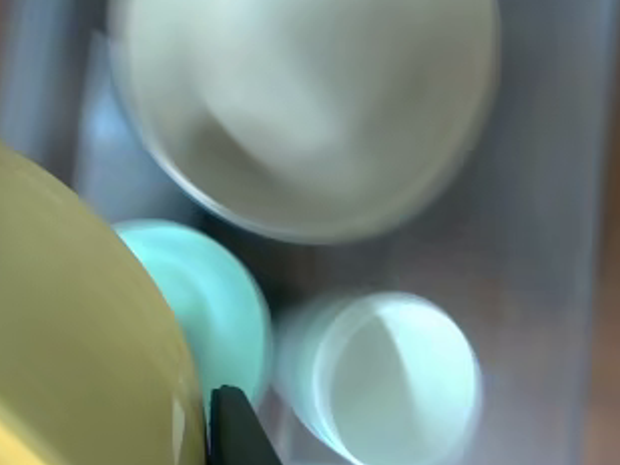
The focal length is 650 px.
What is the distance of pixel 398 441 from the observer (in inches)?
11.74

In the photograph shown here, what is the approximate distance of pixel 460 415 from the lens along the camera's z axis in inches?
12.08

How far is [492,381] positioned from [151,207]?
260 mm

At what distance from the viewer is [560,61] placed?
495 mm

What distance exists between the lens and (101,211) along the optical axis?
36.2cm

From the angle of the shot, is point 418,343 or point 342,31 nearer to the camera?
point 418,343

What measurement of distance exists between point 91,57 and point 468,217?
26.9 cm

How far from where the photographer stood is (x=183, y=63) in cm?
35.9

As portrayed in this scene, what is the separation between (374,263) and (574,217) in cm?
16.3

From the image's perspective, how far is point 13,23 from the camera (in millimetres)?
344

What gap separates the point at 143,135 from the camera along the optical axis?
0.31 meters

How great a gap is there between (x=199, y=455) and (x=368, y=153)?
1.036ft

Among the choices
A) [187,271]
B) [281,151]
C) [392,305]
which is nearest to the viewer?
[392,305]

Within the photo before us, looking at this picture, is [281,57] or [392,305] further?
[281,57]

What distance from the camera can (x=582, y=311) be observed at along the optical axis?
500 millimetres

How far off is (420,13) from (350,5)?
4.0 cm

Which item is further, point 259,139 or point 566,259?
point 566,259

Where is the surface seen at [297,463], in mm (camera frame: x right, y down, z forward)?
(-9, 142, 413)

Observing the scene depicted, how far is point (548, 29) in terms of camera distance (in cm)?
49.1

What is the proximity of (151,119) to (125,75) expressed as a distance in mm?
26

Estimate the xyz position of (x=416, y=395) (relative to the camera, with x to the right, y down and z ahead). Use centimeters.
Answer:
(4.6, 7.2, 30.6)

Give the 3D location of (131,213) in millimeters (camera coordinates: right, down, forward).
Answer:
(-104, -11, 370)

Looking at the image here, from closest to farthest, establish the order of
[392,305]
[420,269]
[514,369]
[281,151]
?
[392,305], [281,151], [420,269], [514,369]
